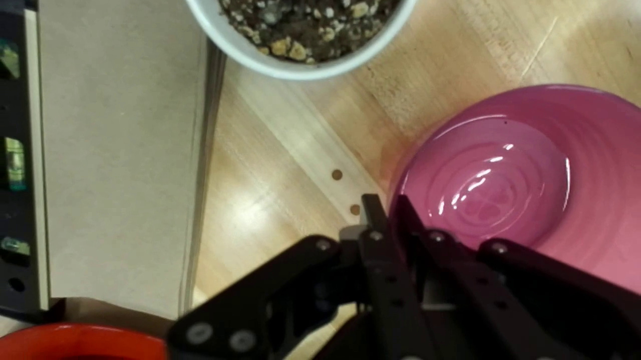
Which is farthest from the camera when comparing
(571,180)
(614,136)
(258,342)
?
(571,180)

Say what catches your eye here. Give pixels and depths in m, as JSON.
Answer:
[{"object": "pink bowl", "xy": [521, 185], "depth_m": 0.181}]

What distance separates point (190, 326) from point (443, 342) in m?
0.057

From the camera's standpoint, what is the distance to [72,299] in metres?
0.241

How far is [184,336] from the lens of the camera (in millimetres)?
80

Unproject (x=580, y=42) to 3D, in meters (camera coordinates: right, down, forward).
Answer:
(0.115, -0.061, 0.163)

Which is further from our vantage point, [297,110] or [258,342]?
[297,110]

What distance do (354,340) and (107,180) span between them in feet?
0.556

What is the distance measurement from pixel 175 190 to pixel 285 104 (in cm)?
7.4

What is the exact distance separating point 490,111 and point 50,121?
0.217m

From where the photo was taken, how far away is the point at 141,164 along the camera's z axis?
191mm

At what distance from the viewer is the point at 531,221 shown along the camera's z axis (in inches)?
7.30

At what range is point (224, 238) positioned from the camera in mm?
214

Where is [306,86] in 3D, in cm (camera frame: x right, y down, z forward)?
(-0.7, -4.7, 18.1)

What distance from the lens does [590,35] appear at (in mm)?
161

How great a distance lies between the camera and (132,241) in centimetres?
20.8

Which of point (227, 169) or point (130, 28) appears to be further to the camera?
point (227, 169)

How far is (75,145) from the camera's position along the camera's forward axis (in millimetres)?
191
